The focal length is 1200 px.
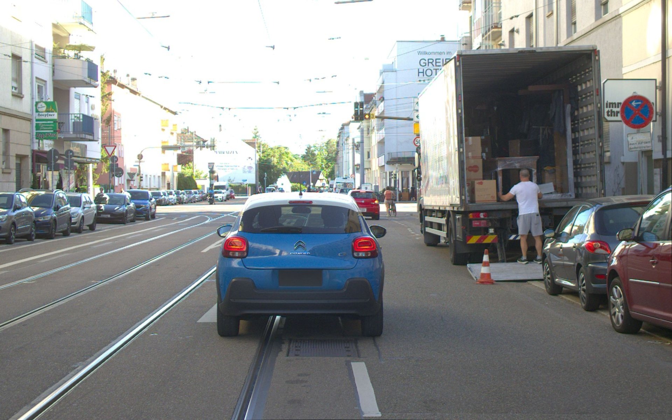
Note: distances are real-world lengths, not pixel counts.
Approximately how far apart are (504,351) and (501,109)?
61.8 feet

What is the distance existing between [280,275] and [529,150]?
45.8 ft

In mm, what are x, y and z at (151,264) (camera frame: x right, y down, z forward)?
(-3589, 1159, 23649)

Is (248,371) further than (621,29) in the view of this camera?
No

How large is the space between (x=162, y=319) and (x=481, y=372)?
529 cm

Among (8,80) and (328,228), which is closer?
(328,228)

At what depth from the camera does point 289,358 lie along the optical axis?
10.7m

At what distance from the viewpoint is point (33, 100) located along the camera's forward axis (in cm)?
5212

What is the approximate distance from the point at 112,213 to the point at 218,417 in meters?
48.3

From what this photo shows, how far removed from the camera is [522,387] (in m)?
9.24

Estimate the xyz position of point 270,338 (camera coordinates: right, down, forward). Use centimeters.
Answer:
(-64, 133, 1216)

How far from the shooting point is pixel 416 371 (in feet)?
32.6

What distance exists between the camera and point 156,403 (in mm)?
8605

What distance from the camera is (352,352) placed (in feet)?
36.9

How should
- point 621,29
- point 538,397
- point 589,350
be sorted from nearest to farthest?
point 538,397 → point 589,350 → point 621,29

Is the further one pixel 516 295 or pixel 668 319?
pixel 516 295

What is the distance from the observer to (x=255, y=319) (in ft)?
38.2

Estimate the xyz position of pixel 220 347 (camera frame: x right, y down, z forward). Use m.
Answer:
(-1.08, 1.34, 11.47)

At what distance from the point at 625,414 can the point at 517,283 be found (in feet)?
37.7

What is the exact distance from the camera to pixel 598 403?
340 inches

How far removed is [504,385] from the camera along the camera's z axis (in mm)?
9293

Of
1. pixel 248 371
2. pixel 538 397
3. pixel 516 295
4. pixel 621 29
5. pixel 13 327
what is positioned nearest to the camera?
pixel 538 397

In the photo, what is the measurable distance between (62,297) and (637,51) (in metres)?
16.1
